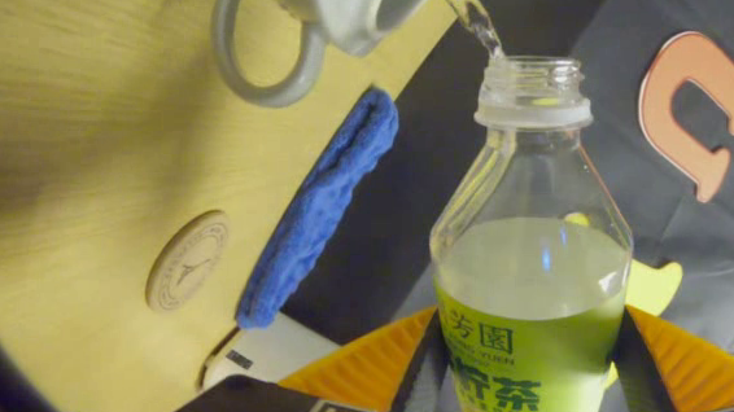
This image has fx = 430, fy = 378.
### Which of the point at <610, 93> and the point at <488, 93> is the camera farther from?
I think the point at <610, 93>.

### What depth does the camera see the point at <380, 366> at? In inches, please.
It's about 4.3 inches away.

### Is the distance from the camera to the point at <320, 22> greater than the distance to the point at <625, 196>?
No

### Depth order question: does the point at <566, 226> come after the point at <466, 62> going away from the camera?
No

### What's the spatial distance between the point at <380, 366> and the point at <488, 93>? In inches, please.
Somewhere around 3.5 inches.

